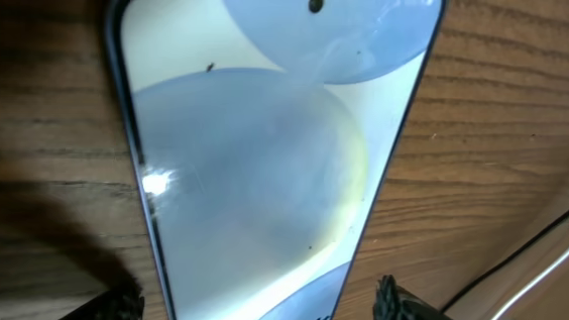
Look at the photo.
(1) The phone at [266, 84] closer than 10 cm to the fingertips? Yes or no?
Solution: Yes
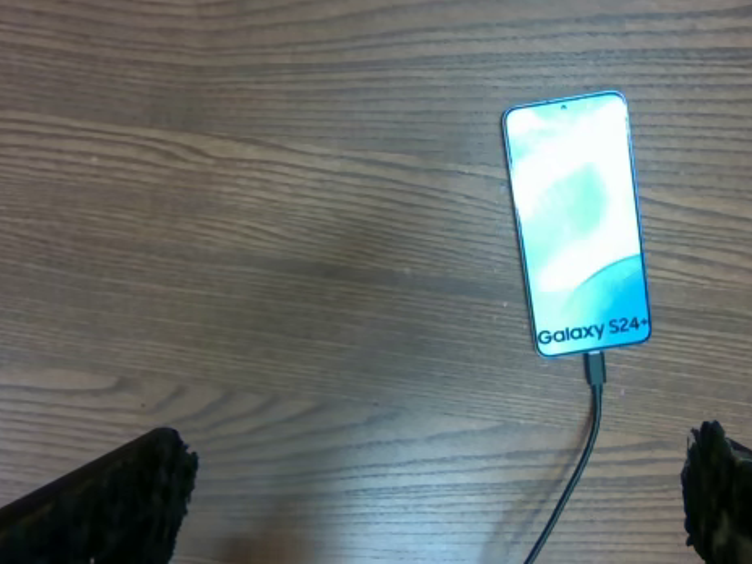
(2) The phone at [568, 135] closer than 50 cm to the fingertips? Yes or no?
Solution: Yes
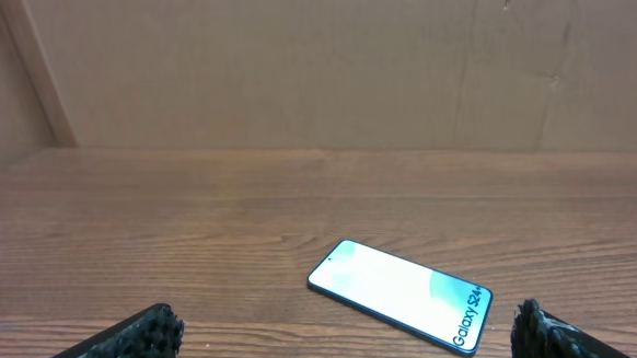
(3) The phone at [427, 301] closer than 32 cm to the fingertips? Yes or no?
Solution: Yes
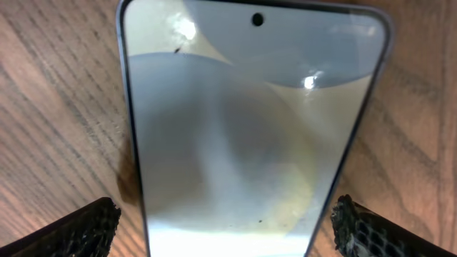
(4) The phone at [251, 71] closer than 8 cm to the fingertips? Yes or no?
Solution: Yes
